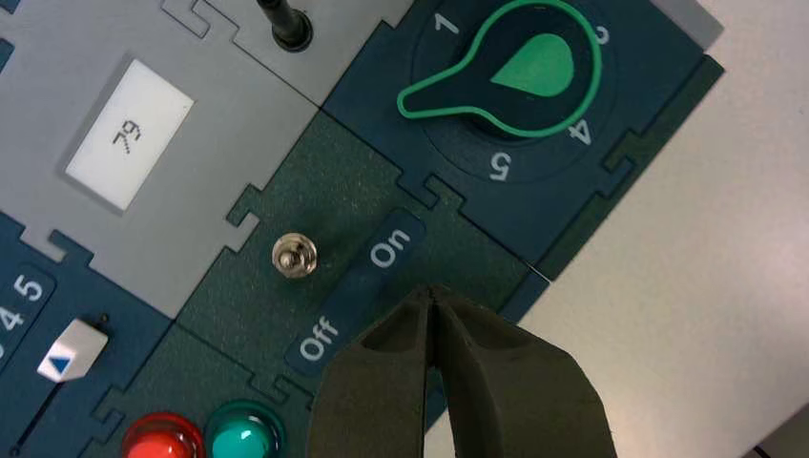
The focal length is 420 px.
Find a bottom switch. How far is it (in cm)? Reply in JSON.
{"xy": [74, 352], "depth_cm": 14.6}
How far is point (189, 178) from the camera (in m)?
0.152
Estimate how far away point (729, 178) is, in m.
0.247
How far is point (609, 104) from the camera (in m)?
0.151
